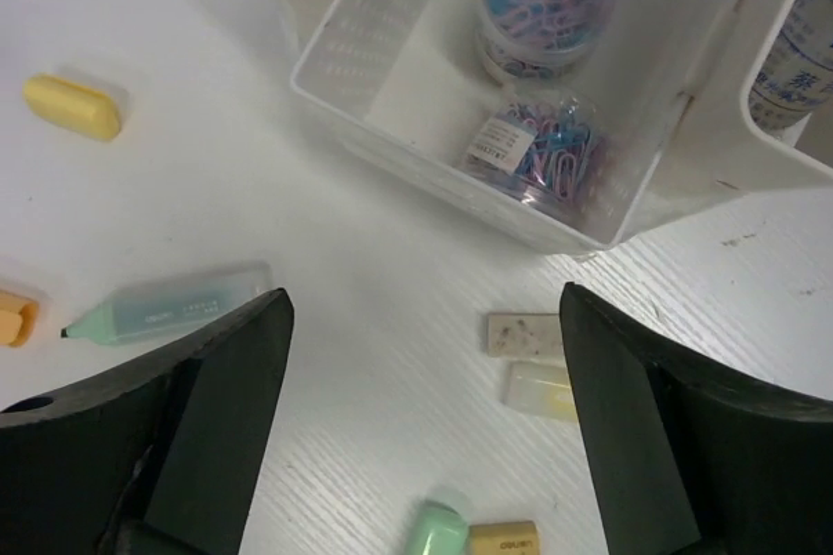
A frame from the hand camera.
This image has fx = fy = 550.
I need the distance between the fingertips and the yellow marker at (75,106).
A: 48.6 centimetres
B: 22.3 centimetres
Answer: B
